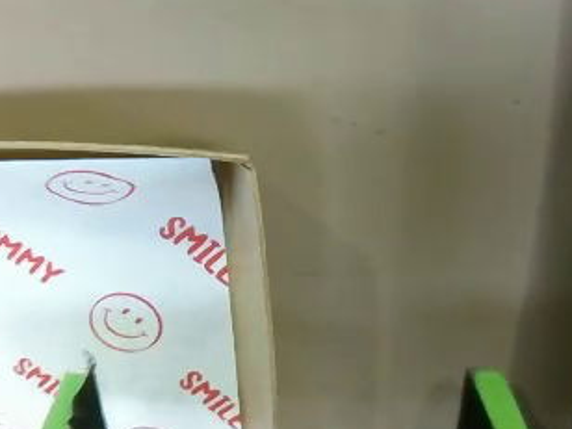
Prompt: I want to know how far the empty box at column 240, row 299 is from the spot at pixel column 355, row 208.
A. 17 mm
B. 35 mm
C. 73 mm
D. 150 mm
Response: B. 35 mm

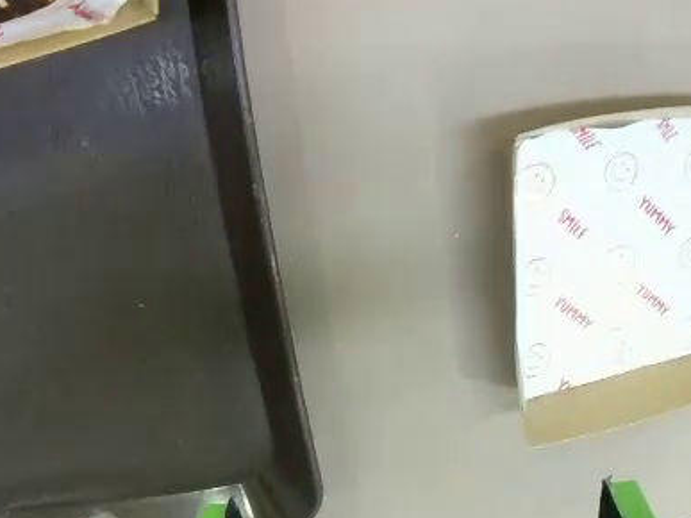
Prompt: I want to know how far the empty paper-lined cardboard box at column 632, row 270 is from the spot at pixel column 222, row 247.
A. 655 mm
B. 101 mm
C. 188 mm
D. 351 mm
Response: C. 188 mm

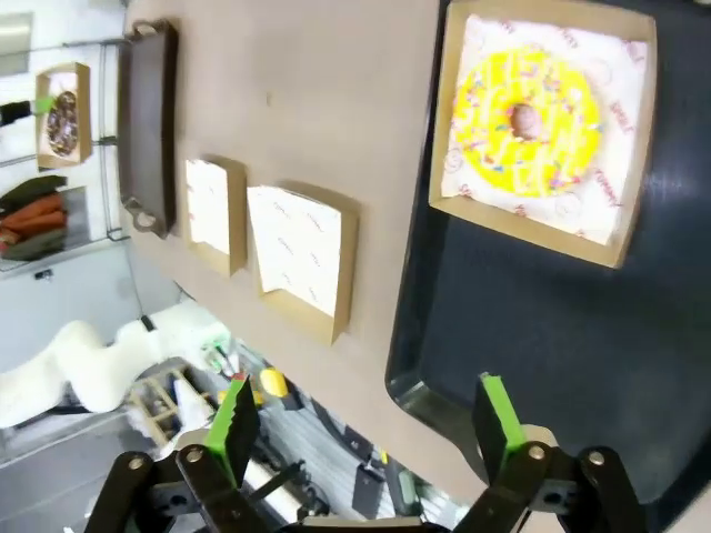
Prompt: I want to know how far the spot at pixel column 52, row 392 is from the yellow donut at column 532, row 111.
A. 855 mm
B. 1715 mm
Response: A. 855 mm

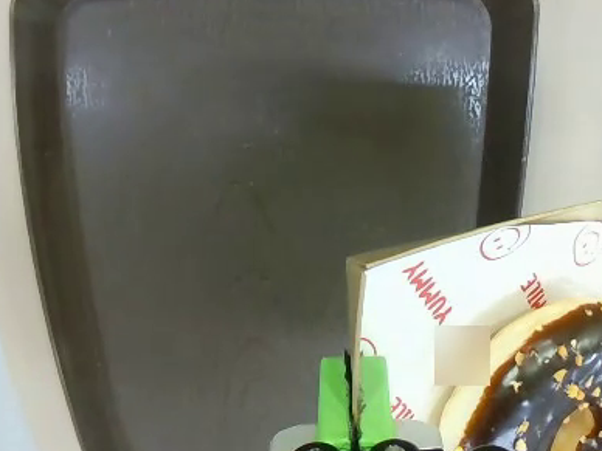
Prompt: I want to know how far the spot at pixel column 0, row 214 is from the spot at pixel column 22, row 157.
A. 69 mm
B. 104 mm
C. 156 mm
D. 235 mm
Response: A. 69 mm

